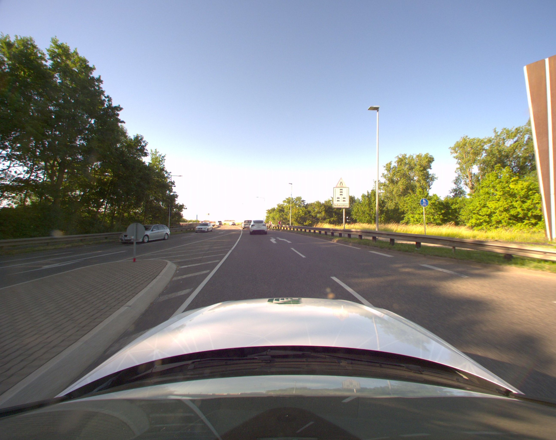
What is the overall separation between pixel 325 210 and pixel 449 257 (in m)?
51.0

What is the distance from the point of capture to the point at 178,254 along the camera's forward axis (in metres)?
10.00

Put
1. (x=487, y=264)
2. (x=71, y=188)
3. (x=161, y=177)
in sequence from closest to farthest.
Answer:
(x=487, y=264) → (x=71, y=188) → (x=161, y=177)

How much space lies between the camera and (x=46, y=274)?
6366 mm

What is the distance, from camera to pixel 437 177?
59636 mm

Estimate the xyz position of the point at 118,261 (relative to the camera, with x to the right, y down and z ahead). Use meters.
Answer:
(-5.77, 1.49, 7.33)

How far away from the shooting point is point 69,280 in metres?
5.05

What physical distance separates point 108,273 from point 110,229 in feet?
72.0

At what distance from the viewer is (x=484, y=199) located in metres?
40.7

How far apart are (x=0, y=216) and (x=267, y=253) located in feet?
56.1

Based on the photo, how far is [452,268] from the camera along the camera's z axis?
20.1ft

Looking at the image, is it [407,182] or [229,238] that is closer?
[229,238]

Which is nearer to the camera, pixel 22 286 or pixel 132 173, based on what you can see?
pixel 22 286

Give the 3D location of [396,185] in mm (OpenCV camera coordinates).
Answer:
(37807, -10694, 68483)

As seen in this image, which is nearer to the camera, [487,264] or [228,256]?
[487,264]

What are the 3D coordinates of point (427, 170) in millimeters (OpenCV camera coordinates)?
(42587, -14039, 60974)

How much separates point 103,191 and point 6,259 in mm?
10806

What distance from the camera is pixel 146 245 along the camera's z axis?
1395cm

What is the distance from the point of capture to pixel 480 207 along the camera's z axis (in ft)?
127

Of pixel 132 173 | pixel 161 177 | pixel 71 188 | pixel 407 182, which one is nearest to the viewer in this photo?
pixel 132 173

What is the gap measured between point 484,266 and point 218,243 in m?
13.5

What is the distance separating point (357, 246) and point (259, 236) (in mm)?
11333

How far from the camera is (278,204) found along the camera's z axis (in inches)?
2406
